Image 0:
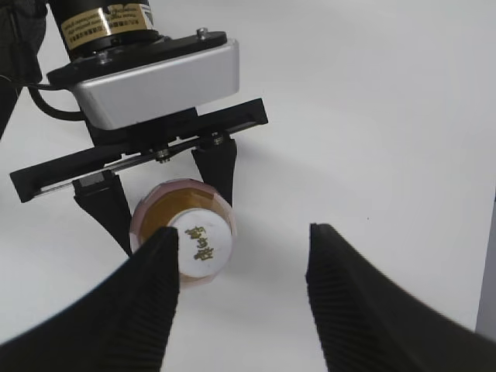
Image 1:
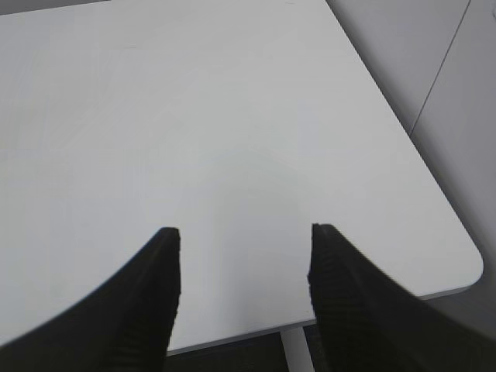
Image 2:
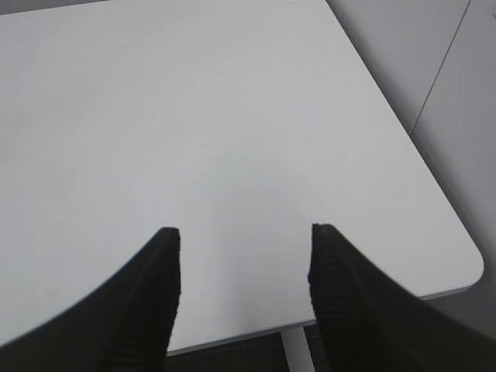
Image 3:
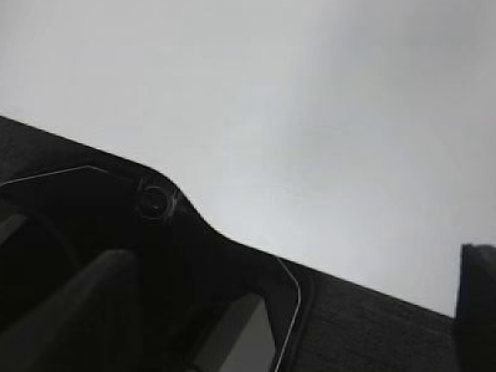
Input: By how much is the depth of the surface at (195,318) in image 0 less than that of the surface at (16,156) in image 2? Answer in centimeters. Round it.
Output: 8 cm
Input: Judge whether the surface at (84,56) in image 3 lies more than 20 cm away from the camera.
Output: yep
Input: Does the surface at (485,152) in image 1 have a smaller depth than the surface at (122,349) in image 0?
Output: nope
